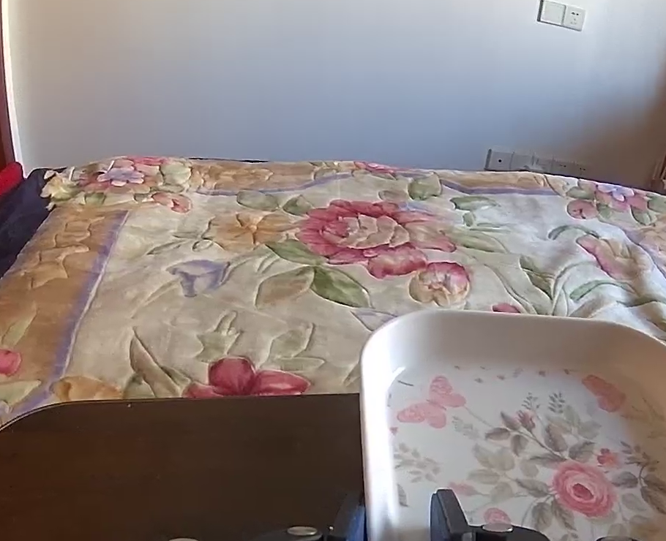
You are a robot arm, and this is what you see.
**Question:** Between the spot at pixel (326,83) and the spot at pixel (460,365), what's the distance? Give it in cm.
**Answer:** 171.8 centimeters

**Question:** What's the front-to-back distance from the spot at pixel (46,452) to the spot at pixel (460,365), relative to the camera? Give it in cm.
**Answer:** 4.2 centimeters

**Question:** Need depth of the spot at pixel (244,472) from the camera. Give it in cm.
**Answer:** 17.7 centimeters

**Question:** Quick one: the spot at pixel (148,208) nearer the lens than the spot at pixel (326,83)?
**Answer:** Yep

